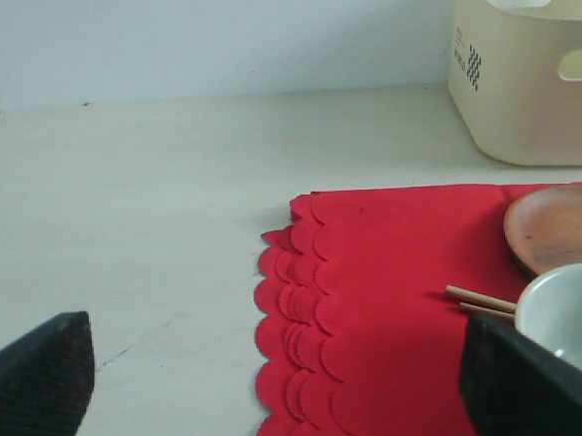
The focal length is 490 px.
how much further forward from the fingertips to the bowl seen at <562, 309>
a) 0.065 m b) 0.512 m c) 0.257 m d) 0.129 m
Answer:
d) 0.129 m
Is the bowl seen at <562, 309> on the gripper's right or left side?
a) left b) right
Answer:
b) right
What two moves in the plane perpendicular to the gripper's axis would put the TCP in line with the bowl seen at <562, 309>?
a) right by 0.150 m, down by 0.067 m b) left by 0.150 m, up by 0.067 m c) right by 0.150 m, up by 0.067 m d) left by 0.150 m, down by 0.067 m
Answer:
a) right by 0.150 m, down by 0.067 m
